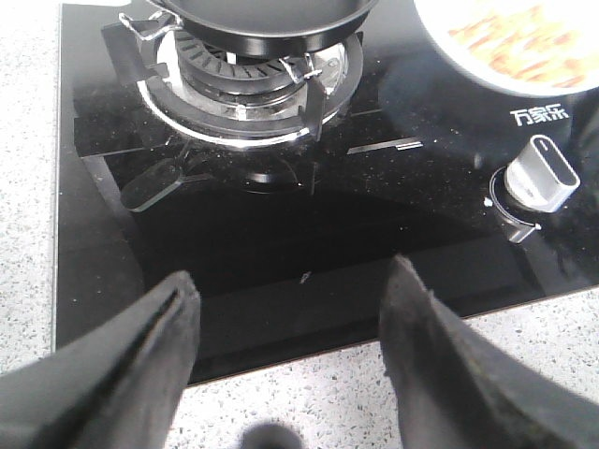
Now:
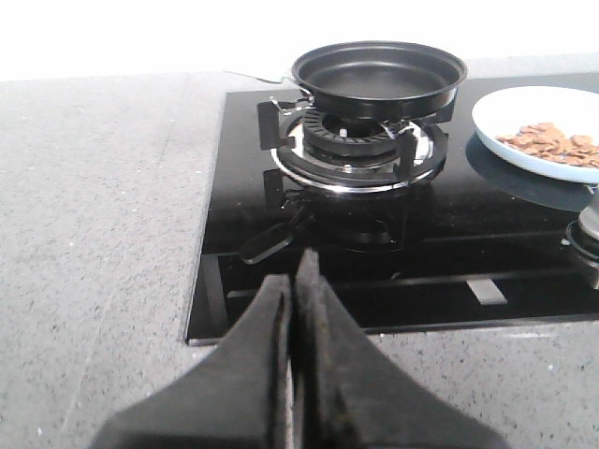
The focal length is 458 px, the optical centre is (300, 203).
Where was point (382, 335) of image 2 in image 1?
[293, 362]
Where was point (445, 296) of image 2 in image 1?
[360, 298]
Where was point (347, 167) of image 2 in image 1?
[240, 109]
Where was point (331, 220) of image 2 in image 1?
[225, 193]
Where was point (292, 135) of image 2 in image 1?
[162, 58]
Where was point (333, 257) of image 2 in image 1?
[230, 254]
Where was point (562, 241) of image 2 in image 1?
[485, 202]
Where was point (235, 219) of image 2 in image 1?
[98, 201]
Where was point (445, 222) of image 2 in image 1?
[360, 184]
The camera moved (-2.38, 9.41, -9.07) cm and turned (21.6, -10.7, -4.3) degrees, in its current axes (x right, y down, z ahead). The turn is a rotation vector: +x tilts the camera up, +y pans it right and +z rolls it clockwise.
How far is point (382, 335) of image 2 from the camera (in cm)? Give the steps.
Match in image 1: (293, 362)
Lens distortion: small
With the camera's turn undone = (293, 362) rotated by (-21.6, 10.7, 4.3) degrees = (367, 605)
Disparity in y = 605 - 335 = 270 px
Pixels from centre = 605 - 203 = 402 px
Depth = (focal length * move down - pixels from centre * move ahead) / disparity = (458 * 9.41 - 402 * (-9.07)) / 270 = (4309.78 - (-3646.14)) / 270 = 7955.92 / 270 = 29.5 cm
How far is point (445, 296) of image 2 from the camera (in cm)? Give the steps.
Match in image 1: (360, 298)
Lens distortion: small
With the camera's turn undone = (360, 298) rotated by (-21.6, 10.7, 4.3) degrees = (454, 524)
Disparity in y = 524 - 296 = 228 px
Pixels from centre = 524 - 203 = 321 px
Depth = (focal length * move down - pixels from centre * move ahead) / disparity = (458 * 9.41 - 321 * (-9.07)) / 228 = (4309.78 - (-2911.47)) / 228 = 7221.25 / 228 = 31.7 cm
